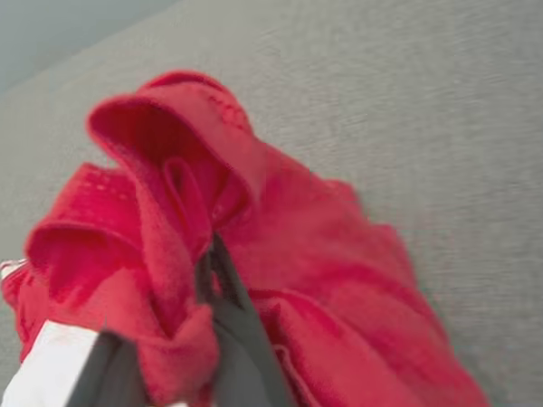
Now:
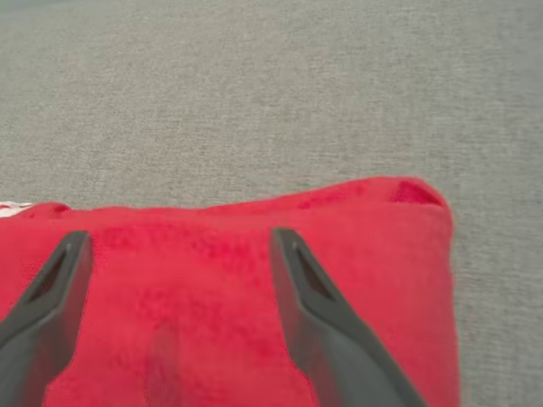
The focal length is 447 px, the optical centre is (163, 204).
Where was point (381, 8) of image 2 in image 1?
[253, 35]
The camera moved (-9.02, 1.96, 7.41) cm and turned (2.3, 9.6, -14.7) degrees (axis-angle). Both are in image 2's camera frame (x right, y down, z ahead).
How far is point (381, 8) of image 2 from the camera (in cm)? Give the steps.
In image 1: (253, 35)
Lens distortion: small
Without the rotation = (253, 35) rotated by (-2.3, -9.6, 14.7) degrees = (213, 77)
Parallax in x = 213 - 381 = -168 px
Pixels from centre = 213 - 163 = 50 px
Depth = (focal length * move right - pixels from centre * move ahead) / parallax = (447 * (-9.02) - 50 * 7.41) / (-168) = (-4031.94 - 370.5) / (-168) = -4402.44 / (-168) = 26.2 cm
